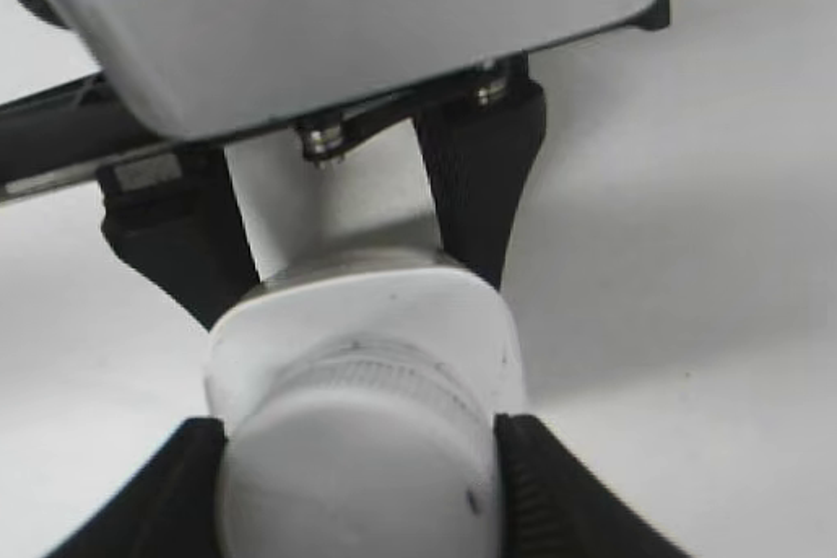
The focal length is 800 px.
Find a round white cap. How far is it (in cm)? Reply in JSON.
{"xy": [356, 540], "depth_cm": 9.6}
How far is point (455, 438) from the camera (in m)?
0.093
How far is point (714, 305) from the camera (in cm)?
22.0
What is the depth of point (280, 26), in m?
0.079
